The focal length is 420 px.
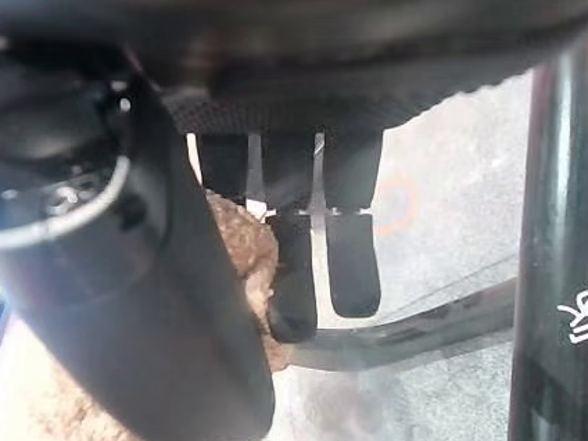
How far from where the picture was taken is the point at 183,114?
73 mm

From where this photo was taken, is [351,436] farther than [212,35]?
Yes

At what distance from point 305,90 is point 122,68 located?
0.085ft

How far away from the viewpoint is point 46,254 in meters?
0.05

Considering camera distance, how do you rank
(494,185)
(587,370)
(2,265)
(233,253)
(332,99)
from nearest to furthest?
1. (2,265)
2. (332,99)
3. (233,253)
4. (587,370)
5. (494,185)

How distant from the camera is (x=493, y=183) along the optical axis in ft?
2.40

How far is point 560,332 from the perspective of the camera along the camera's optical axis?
0.23 metres

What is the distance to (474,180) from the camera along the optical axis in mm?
760

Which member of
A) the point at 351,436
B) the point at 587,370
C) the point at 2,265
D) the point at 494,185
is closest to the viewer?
the point at 2,265

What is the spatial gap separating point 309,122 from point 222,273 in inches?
1.38

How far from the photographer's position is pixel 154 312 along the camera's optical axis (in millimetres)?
58

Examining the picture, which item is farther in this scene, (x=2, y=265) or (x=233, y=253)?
(x=233, y=253)

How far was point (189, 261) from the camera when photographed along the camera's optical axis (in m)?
0.06

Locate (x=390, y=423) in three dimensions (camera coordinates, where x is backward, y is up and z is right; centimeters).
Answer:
(-82.1, -40.1, 18.9)

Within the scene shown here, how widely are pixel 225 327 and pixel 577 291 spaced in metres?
0.23

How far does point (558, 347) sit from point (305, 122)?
0.22m

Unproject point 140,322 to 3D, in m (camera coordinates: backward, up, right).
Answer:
(-0.057, -0.015, -0.022)

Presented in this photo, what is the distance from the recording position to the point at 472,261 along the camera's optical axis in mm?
732

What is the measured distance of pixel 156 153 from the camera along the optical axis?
55mm

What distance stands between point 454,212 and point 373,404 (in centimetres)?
42.1

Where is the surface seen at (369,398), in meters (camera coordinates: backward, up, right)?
(-0.884, -0.380, 0.160)

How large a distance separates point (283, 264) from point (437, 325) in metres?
0.65
